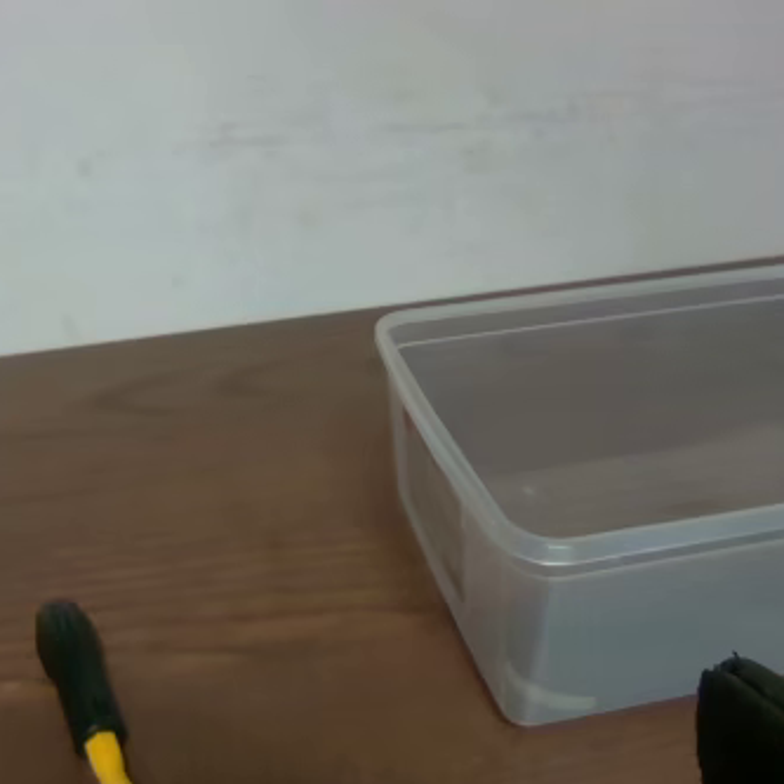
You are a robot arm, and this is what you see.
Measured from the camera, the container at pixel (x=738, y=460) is 41.9 cm away.
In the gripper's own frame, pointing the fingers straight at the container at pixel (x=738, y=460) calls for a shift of 22.6 cm right and 12.9 cm down.
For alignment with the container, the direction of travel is right.
